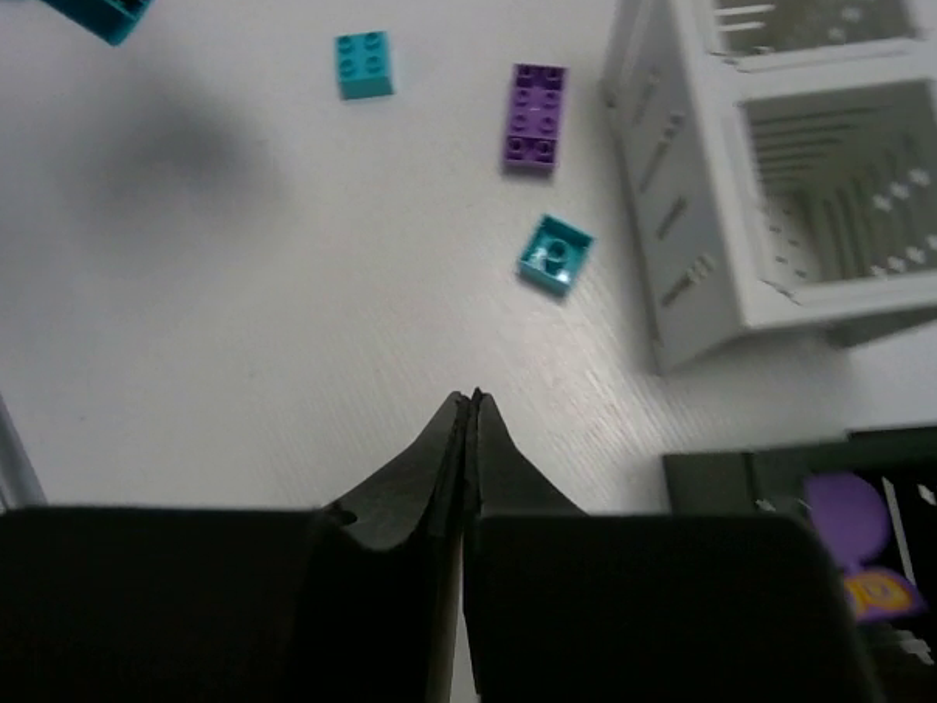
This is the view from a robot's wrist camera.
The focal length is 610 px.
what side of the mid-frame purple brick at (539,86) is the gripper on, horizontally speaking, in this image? left
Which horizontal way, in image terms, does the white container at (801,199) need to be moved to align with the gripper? left
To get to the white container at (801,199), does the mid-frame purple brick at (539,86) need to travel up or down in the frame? down
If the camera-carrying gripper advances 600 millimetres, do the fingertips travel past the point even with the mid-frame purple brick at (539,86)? yes
